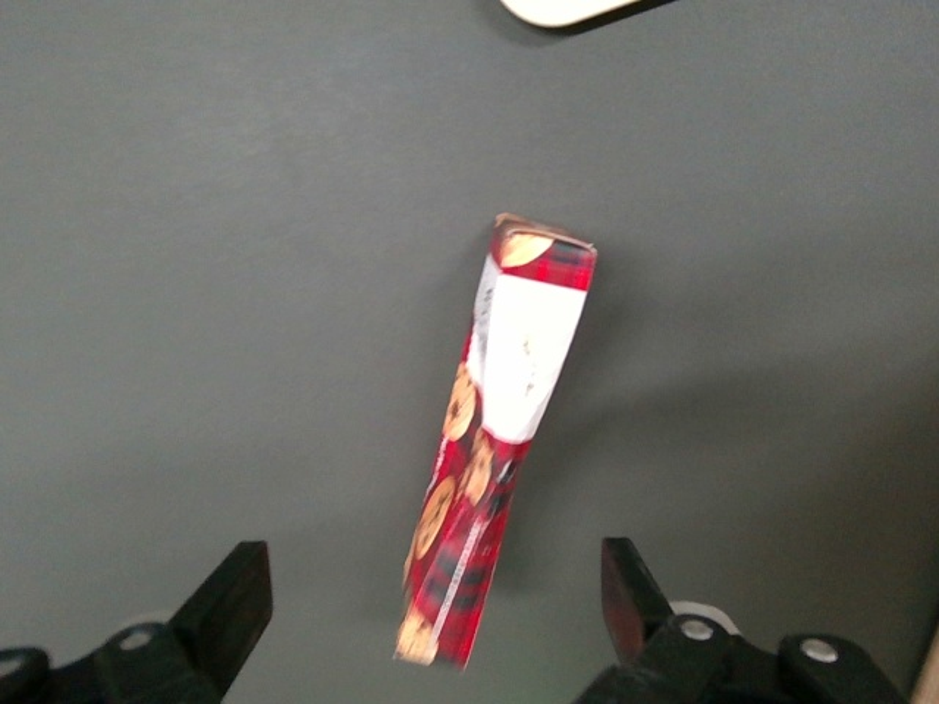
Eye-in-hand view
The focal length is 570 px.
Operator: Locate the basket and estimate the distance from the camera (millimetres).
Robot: I can't find the basket in this picture.
Operator: Point to the box.
Robot: (492, 439)
